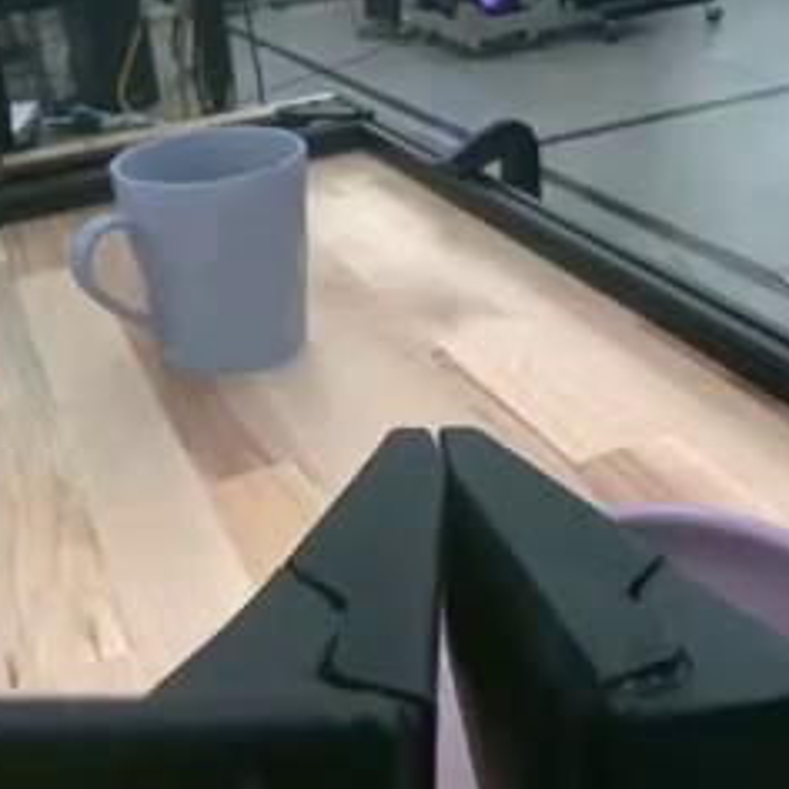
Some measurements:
The true width of the grey-blue mug @ 208,218 is 104 mm.
